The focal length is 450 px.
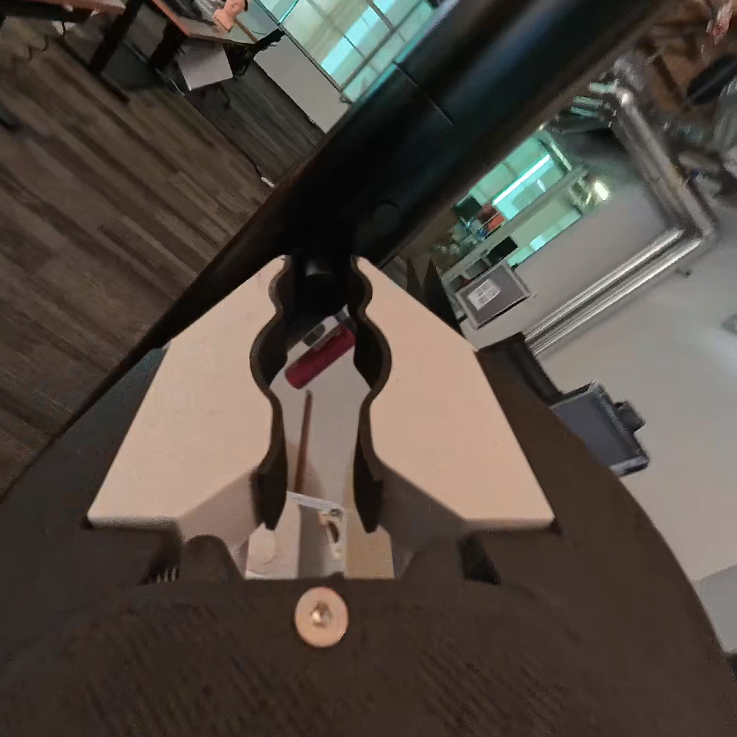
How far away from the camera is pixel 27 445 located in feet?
3.98

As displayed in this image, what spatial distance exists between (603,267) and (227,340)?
522.0cm

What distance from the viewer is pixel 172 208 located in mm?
2472

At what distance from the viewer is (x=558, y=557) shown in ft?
0.22

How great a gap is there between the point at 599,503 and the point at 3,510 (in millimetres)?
85

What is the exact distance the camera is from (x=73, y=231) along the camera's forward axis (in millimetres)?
1758

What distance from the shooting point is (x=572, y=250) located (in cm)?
465.2

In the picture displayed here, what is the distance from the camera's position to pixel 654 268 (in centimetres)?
425.0

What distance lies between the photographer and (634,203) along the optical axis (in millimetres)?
4378

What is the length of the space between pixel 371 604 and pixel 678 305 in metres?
4.88

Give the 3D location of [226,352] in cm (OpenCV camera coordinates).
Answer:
(-3.0, -0.4, 9.0)

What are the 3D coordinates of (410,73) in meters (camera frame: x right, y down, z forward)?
(0.012, -0.089, 0.126)

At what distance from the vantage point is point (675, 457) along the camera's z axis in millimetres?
3505

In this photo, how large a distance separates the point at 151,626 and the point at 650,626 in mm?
57

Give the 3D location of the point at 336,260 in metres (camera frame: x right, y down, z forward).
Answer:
(-0.012, -0.037, 0.147)

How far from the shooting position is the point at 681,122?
348.2 centimetres
